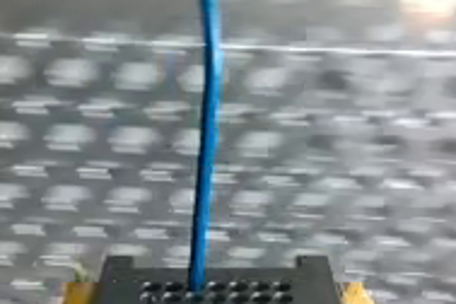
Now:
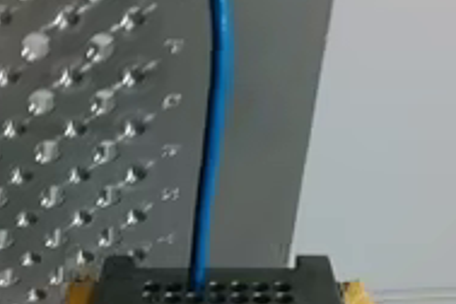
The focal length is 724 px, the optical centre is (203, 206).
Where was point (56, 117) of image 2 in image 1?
out of view
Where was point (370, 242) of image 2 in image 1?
out of view
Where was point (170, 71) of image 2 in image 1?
out of view
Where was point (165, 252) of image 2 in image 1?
out of view
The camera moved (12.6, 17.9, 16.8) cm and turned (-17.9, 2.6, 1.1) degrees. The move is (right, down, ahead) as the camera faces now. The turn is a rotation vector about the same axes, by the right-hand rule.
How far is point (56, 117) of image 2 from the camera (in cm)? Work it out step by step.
Same point in image 1: out of view, so can't triangulate
Depth ≈ 24.3 cm
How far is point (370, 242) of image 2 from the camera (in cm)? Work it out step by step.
Same point in image 1: out of view, so can't triangulate
Depth ≈ 108.7 cm
